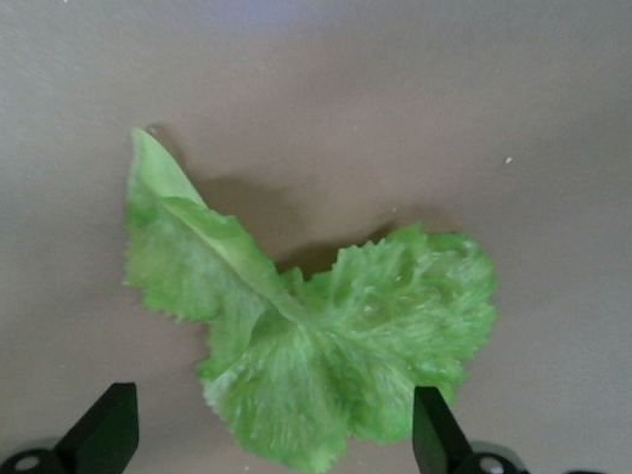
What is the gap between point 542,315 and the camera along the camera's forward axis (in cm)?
20.7

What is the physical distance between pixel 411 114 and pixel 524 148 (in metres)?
0.05

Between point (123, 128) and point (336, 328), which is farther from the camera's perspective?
point (336, 328)

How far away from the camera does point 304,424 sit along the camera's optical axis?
0.20 m

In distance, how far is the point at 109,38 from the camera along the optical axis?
0.495ft

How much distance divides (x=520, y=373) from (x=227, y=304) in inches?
5.47

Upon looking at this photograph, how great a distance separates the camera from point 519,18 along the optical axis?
6.21 inches

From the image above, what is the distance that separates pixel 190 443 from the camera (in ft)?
0.73

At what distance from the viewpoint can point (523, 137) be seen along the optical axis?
0.572ft

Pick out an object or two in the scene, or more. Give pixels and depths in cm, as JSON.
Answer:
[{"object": "leaf", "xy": [308, 332], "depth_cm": 19.2}]

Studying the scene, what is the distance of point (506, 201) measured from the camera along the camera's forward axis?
0.604ft

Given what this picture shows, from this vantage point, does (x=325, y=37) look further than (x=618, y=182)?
No

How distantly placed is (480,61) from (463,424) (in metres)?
0.17

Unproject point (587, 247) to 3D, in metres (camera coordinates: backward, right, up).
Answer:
(-0.195, 0.113, -0.004)

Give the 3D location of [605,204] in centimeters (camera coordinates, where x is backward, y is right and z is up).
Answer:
(-18.8, 11.6, 1.3)

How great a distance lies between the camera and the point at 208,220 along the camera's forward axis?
0.530 ft

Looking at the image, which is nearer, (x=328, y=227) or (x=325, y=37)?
(x=325, y=37)

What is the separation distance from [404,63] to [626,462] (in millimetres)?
237
